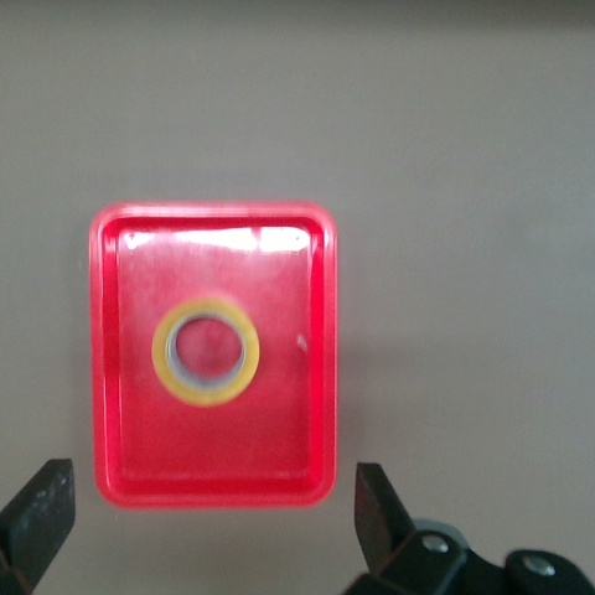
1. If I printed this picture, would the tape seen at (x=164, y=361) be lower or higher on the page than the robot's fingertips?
higher
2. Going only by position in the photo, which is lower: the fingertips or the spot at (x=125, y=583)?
the spot at (x=125, y=583)
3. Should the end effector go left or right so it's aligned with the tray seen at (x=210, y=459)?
left
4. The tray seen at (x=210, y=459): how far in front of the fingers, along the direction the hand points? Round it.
15 in
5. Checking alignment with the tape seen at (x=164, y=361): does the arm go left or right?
left
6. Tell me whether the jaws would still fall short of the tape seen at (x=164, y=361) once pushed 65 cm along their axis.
no
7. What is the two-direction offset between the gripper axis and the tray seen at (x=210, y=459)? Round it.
left: 1 in / down: 7 in
